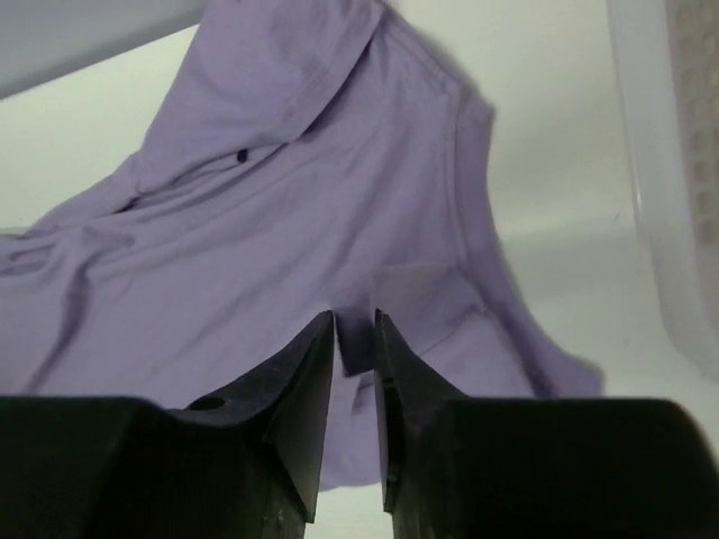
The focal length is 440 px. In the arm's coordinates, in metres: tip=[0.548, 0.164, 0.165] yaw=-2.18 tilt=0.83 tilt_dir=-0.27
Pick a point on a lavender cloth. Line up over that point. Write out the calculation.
Lavender cloth: pixel (178, 272)
Going straight down, the gripper lands at: (438, 275)
Error right in the picture ≈ -0.206 m
Error up in the picture ≈ -0.006 m
Picture right, in the arm's axes = (cos(yaw), sin(yaw)) = (cos(-2.18), sin(-2.18)) = (-0.572, -0.820)
Picture up, in the arm's axes = (-sin(yaw), cos(yaw)) = (0.820, -0.572)
Move = error right × picture right + error up × picture up = -0.206 × (-0.572, -0.820) + (-0.006) × (0.820, -0.572) = (0.113, 0.172) m
New position = tip + move = (0.548, 0.164) + (0.113, 0.172) = (0.661, 0.336) m
Length of the move = √(0.113² + 0.172²) = 0.206 m
Lined up before the move (within 0.02 m)? 0.206 ≥ 0.02, so no
